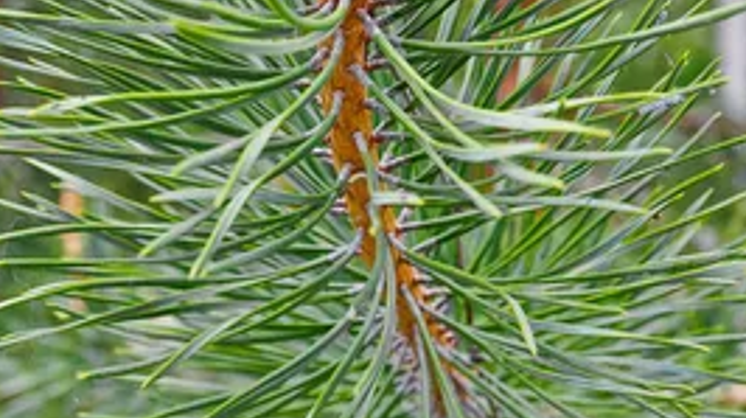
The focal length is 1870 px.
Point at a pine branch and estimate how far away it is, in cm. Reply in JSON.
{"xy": [374, 138], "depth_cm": 32.1}
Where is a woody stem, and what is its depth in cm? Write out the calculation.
Pixel: (360, 180)
Edge pixels: (351, 1), (419, 354)
Size in pixels = sqrt((419 - 351)**2 + (354 - 1)**2) = 359 px
Actual size ~ 6.2 cm
Depth = focal length * actual size / size in pixels = 1870 * 6.2 / 359 = 32.3 cm
